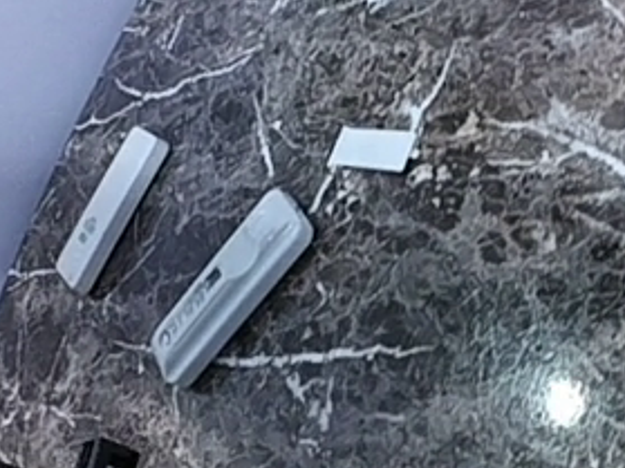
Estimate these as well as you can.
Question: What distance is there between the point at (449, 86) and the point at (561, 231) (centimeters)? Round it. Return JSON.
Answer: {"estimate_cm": 12}

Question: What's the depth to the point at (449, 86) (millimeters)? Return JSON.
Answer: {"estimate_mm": 415}

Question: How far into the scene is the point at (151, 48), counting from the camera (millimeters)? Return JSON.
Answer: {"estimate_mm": 721}

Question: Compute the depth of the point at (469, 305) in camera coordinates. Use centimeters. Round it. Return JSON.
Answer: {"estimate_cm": 35}

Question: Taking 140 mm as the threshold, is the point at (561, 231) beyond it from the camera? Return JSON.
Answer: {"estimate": true}

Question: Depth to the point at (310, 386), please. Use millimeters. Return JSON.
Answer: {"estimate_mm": 396}

